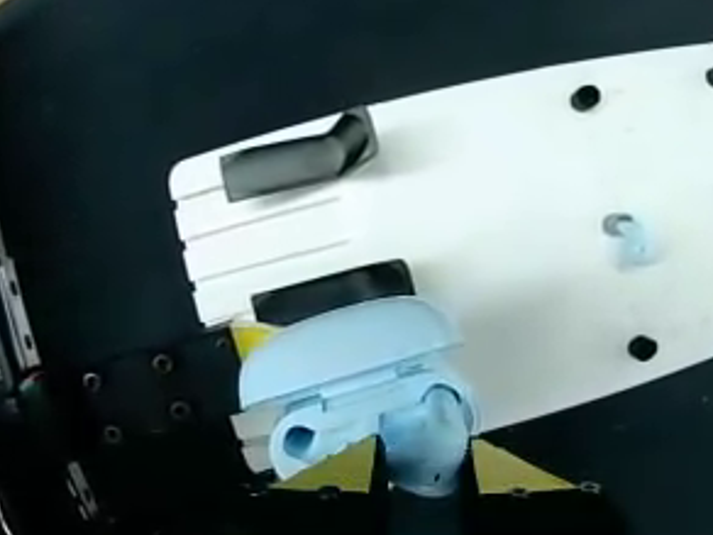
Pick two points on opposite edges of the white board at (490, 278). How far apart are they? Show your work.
Real size ≈ 15.8 cm
Edges: (447, 88), (522, 419)
Size in pixels = √((522 - 447)² + (419 - 88)²) = 339 px
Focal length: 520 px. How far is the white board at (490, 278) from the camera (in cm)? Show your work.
Depth = focal length × real size / size in pixels = 520 × 15.8 / 339 = 24.2 cm
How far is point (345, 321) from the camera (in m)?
0.098
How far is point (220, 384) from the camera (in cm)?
10.9
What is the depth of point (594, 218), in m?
0.229
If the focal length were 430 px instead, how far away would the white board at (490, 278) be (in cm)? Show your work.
Depth = focal length × real size / size in pixels = 430 × 15.8 / 339 = 20.0 cm
